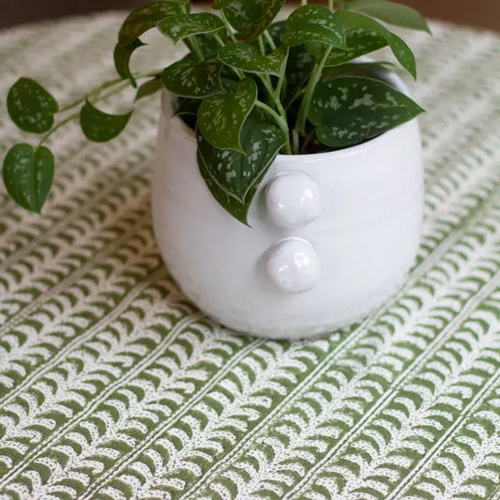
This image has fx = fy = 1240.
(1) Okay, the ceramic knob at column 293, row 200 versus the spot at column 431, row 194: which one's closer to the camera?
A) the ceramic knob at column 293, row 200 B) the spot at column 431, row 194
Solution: A
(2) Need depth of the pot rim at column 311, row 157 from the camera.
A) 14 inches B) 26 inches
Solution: B
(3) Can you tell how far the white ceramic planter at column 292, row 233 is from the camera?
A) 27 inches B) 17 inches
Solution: A
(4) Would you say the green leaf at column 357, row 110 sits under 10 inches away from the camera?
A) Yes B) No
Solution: B
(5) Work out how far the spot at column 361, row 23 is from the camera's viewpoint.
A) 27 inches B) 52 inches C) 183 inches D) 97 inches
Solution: A
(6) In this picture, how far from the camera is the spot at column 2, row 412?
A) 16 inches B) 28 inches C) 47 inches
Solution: B
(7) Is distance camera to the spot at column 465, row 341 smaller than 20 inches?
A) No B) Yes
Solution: A
